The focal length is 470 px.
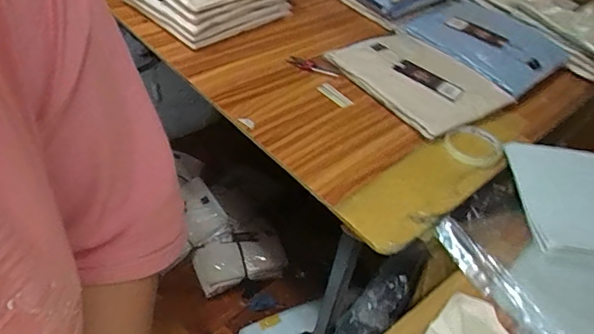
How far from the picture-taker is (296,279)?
154.6cm

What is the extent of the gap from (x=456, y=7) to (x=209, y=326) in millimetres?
1083

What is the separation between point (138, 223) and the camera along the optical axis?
12.22 inches

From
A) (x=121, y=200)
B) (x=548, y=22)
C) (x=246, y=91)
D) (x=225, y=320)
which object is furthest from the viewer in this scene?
(x=225, y=320)

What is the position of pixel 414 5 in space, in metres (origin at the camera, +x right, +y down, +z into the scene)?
(0.257, -0.353, 1.017)

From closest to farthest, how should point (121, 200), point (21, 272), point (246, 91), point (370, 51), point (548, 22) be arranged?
point (21, 272)
point (121, 200)
point (246, 91)
point (370, 51)
point (548, 22)

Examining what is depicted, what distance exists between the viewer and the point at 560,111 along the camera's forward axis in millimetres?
824

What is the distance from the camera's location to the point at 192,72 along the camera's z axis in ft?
2.464

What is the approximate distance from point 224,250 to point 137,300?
1.185 m

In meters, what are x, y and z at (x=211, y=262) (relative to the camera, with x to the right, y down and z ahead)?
(-0.269, 0.300, 1.456)

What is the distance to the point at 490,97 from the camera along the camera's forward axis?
0.779 meters

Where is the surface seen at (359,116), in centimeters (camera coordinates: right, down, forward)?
(9.8, -7.9, 73.1)

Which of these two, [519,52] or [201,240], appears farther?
[201,240]

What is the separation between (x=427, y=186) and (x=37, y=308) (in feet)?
1.731

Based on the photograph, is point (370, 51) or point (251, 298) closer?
point (370, 51)

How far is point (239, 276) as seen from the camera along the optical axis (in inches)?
56.09

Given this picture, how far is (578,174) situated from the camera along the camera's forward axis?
656 mm

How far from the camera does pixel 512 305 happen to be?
49.1 cm

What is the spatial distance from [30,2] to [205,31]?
2.102 feet

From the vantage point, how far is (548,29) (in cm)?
93.5

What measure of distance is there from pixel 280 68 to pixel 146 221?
0.556 metres

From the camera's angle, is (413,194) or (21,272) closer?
(21,272)

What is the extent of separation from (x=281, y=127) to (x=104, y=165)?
0.443 metres
